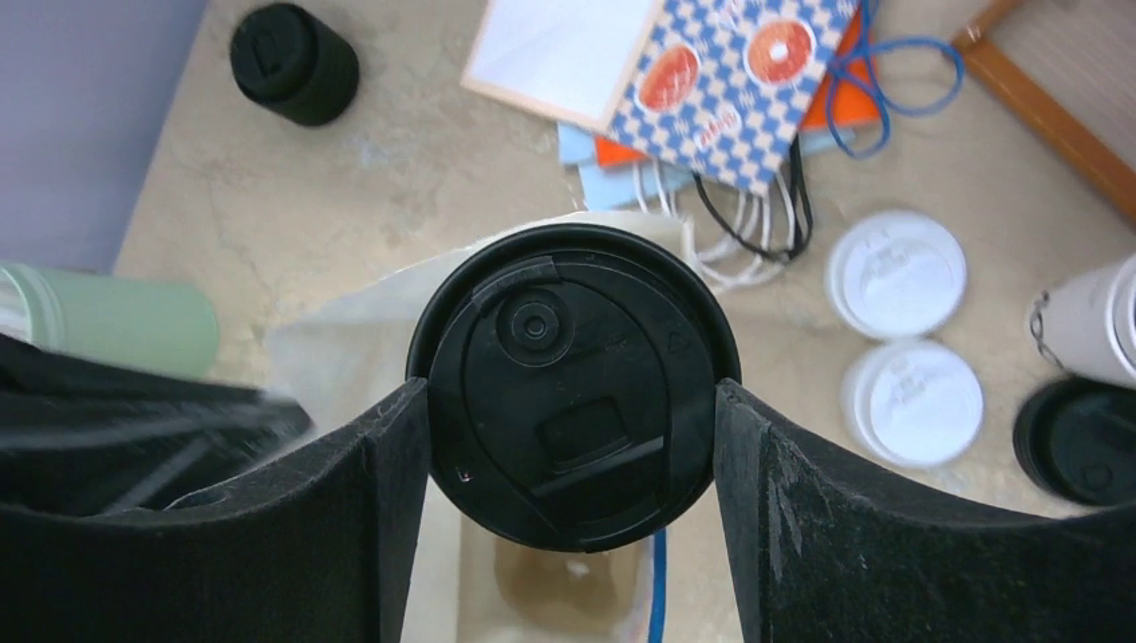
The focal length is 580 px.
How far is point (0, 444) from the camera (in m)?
0.150
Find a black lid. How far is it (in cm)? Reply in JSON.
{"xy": [574, 351], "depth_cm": 14.1}
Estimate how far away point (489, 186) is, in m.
0.493
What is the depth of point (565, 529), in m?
0.143
